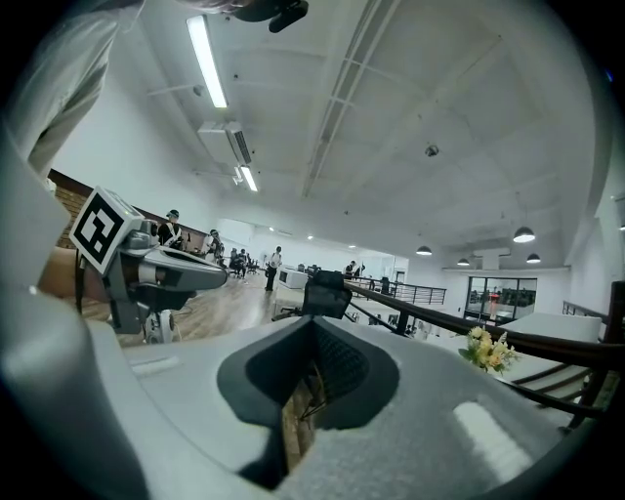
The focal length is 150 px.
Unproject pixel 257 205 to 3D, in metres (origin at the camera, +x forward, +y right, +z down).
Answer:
(4.495, -1.787, -1.284)

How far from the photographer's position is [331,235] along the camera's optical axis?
466.3cm

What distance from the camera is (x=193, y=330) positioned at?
4.822 ft

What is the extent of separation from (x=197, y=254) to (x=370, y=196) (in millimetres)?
5180

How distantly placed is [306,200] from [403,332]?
438.2cm

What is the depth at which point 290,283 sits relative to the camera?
6.938 ft

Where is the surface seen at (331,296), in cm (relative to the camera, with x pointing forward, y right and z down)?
(148.5, 19.1, 52.8)

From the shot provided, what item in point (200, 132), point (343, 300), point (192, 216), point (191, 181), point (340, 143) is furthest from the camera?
point (192, 216)

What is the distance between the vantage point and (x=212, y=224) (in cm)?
421.9

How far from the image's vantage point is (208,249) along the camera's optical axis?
343.2 centimetres

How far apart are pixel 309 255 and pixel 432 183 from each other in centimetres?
403.1

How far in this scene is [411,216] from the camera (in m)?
4.280

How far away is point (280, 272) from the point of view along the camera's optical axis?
2.473 meters

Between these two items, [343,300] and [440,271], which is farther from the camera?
[440,271]

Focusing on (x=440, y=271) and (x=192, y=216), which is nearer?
(x=192, y=216)

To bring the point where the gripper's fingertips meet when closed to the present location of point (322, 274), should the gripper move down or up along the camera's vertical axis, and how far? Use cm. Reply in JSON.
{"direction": "down", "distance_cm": 26.7}

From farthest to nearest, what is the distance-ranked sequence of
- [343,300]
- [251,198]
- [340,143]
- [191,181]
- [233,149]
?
[251,198] → [191,181] → [340,143] → [233,149] → [343,300]

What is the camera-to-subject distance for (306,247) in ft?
16.011

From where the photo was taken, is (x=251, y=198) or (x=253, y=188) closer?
(x=253, y=188)

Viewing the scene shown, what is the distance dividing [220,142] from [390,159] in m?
3.172

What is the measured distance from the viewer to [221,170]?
3.237m

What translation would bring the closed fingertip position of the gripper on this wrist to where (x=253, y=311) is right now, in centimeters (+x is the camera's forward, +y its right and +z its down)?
(269.1, -122.7, 130.2)

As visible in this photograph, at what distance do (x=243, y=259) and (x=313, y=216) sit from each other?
9.356 feet

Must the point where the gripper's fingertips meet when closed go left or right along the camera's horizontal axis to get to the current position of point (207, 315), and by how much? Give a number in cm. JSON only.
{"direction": "left", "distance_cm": 171.7}

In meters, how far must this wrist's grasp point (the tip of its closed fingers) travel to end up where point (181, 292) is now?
0.157

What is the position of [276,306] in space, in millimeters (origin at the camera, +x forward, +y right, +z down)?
(1492, -387, 647)

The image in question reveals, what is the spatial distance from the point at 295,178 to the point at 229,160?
184.0 centimetres
